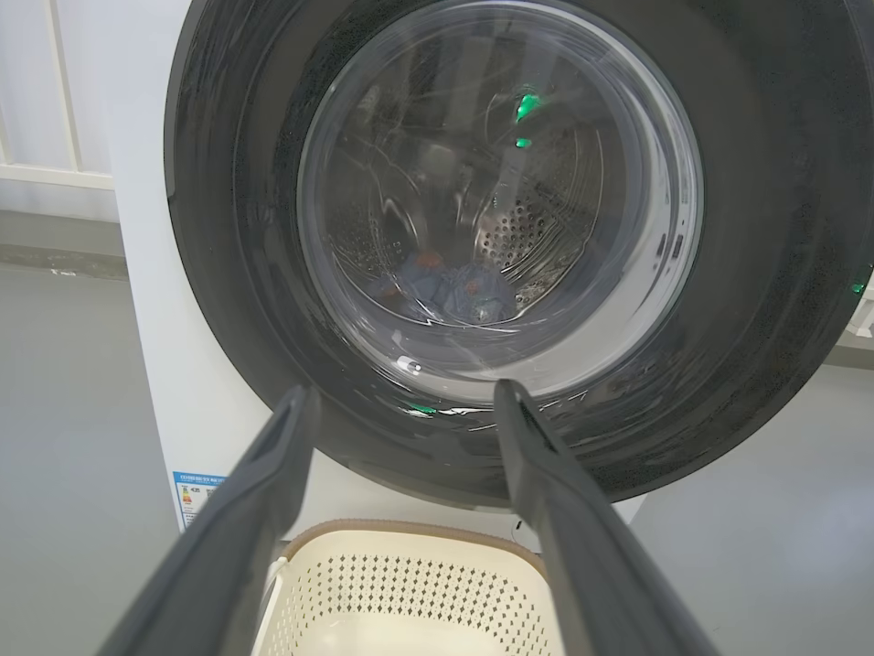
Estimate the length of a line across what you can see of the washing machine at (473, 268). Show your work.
True span ≈ 52.2 cm
Endpoints: (129, 268), (871, 268)
Apparent span = 871 - 129 = 742 px
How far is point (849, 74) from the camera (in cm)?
20.9
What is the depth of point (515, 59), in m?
0.32
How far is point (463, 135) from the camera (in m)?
0.36
